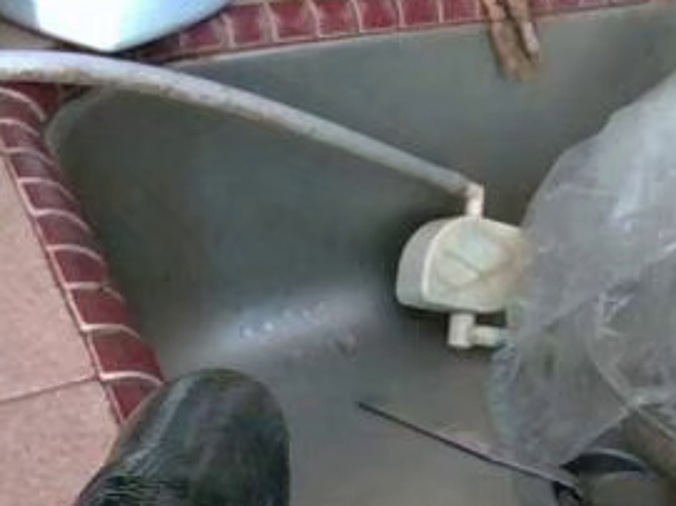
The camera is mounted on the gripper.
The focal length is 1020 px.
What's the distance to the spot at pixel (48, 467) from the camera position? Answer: roughly 8.0in
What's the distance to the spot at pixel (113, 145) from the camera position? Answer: roughly 14.9in
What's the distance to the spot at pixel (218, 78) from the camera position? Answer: roughly 16.0in
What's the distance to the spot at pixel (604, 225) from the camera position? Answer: roughly 16.8in
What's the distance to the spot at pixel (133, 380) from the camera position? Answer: roughly 9.0in
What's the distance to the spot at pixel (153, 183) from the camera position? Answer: roughly 15.7in
